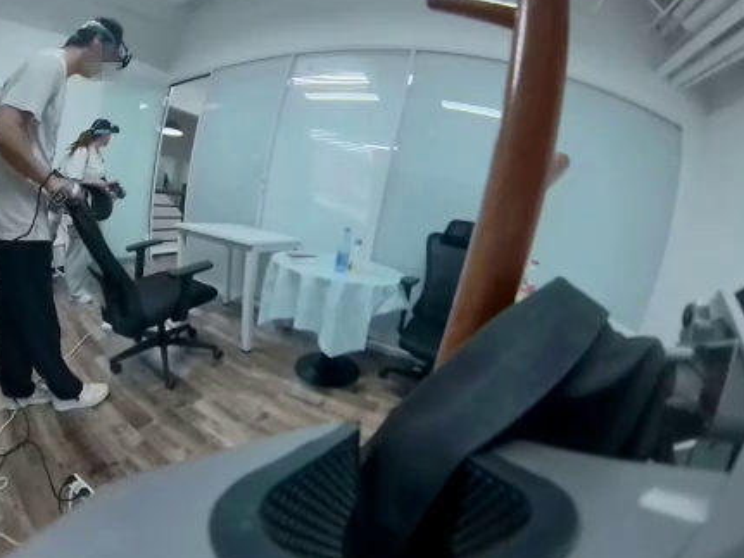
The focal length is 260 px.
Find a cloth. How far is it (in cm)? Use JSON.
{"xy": [332, 304], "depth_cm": 117.0}
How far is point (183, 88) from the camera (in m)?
2.239
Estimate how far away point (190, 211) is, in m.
2.340
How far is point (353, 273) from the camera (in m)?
1.357
